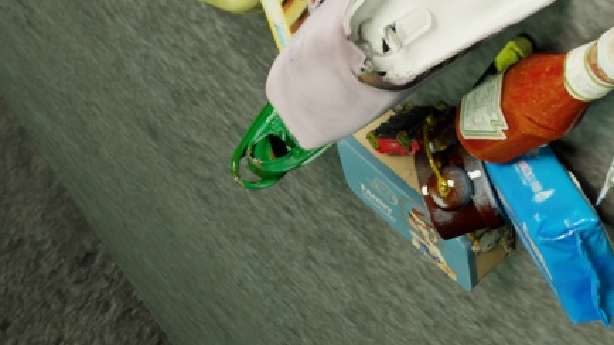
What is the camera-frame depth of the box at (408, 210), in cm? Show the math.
Edges: (352, 136), (494, 269)
Physical size parallel to the image plane ≈ 17.1 cm
Size in the image = √((494 − 352)² + (269 − 136)²) = 195 px
Focal length ≈ 1300 px
Distance from the camera = focal length × physical size ÷ size in the image = 1300 × 17.1 ÷ 195 = 114.0 cm
